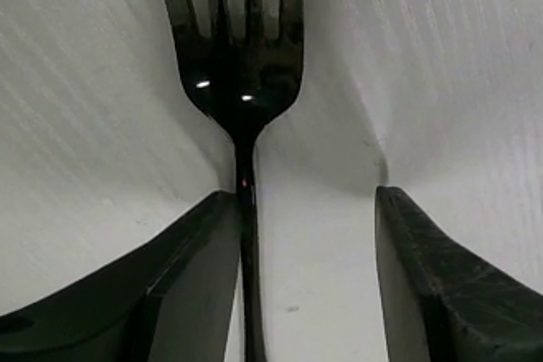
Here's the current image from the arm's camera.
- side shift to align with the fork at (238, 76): 1.1 cm left.
